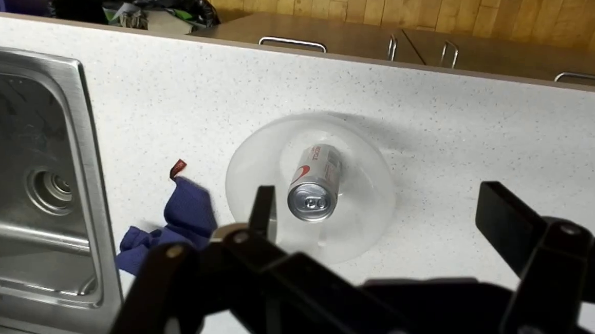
Operator: How far does the camera sit from the can in centimetres?
Robot: 41.6
Operator: camera to pixel (471, 1) distance pls
Measure in centimetres.
Robot: 130.2
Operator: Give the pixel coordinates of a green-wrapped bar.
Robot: Not found.
